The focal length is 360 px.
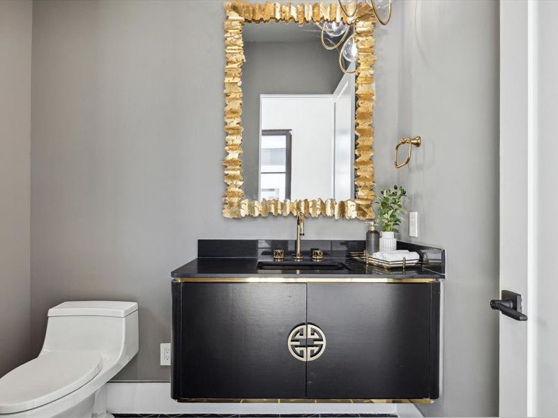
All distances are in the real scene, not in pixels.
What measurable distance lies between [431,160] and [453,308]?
614 millimetres

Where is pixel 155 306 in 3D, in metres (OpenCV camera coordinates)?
(-0.67, 0.53, 1.96)

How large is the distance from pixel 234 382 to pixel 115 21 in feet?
6.41

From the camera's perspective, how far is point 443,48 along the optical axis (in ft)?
4.83

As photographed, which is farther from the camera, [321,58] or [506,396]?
[321,58]

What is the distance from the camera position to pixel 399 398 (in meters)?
1.42

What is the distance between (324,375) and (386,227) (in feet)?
2.44

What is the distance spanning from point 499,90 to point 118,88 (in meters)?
1.81

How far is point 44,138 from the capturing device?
77.4 inches

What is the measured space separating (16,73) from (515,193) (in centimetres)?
231

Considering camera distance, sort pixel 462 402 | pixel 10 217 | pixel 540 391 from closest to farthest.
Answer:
pixel 540 391 → pixel 462 402 → pixel 10 217

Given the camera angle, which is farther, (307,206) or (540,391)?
(307,206)

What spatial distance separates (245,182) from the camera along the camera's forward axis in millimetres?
1983

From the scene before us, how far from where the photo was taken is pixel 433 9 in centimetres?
158

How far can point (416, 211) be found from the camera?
1705mm

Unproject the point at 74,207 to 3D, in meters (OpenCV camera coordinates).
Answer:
(-1.13, -0.01, 1.97)

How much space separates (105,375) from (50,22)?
6.19 feet

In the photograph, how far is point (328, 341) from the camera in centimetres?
143

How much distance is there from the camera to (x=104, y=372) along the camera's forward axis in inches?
62.4

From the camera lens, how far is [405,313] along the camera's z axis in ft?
4.68

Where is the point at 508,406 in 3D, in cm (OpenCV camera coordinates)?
(59, 51, 94)

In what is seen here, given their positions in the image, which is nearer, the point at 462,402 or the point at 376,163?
the point at 462,402

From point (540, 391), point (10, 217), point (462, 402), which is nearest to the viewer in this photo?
point (540, 391)
